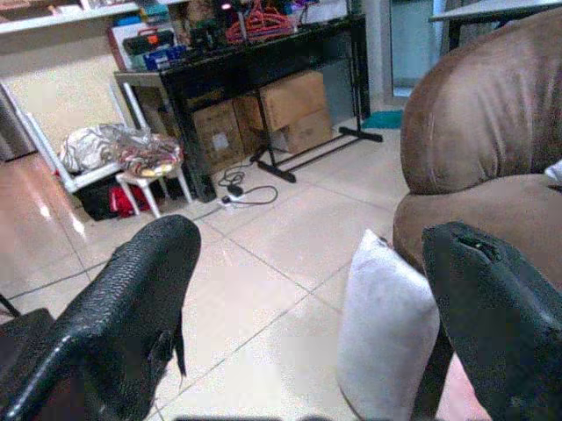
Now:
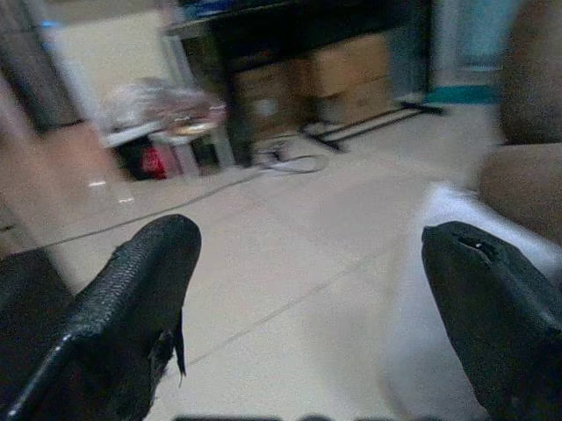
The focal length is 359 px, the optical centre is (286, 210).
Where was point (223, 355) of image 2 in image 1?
[207, 382]
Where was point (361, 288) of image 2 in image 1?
[318, 309]
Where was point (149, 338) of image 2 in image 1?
on the gripper
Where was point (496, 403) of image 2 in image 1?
on the gripper
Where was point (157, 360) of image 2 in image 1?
on the gripper
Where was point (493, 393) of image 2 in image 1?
on the gripper
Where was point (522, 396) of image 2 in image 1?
on the gripper
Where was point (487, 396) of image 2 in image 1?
on the gripper
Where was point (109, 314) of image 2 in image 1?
on the gripper
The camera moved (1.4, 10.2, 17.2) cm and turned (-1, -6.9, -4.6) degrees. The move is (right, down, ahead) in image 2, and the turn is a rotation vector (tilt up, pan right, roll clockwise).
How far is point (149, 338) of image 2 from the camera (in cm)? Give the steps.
Same point in image 1: it moves with the camera, so can't triangulate
Estimated depth ≈ 7.1 cm
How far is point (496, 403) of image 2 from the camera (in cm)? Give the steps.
Same point in image 1: it moves with the camera, so can't triangulate
Estimated depth ≈ 7.1 cm
